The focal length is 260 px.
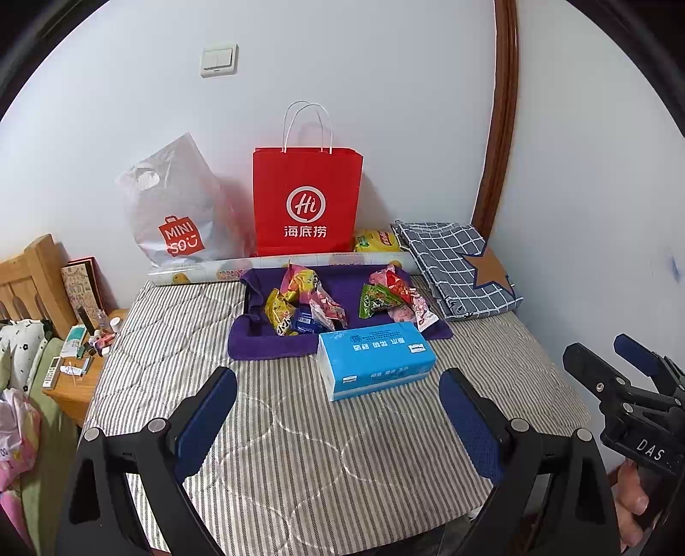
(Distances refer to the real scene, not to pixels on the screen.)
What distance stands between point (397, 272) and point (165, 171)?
1.731ft

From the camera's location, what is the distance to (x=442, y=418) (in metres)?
0.331

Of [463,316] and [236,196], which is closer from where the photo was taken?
[463,316]

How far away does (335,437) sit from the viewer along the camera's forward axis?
30.3 cm

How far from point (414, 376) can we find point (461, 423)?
30.0 centimetres

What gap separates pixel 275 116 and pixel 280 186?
20.0 cm

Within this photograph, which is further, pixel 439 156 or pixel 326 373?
pixel 439 156

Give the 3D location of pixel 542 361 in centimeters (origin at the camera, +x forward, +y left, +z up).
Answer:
(42.9, -44.0, -13.8)

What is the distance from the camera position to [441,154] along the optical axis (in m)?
0.638

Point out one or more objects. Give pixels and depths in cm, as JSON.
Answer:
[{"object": "folded cloth", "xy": [449, 261], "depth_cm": 62.4}, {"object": "red paper bag", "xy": [306, 201], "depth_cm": 53.9}, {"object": "purple towel", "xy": [265, 346], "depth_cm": 38.5}, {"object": "bright blue tissue pack", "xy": [376, 359], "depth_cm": 34.4}, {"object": "grey-and-white striped mattress cover", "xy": [299, 427], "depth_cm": 30.9}]

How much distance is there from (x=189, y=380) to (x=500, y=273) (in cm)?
73.0

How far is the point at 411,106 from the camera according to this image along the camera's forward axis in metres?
0.543

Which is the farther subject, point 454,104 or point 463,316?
point 454,104

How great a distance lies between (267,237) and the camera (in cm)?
57.6

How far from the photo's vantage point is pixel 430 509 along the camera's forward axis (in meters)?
0.223

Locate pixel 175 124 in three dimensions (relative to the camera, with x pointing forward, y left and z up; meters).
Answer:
(0.445, 0.397, 0.423)

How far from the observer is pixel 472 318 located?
0.515 m

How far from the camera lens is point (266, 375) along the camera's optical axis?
372 mm
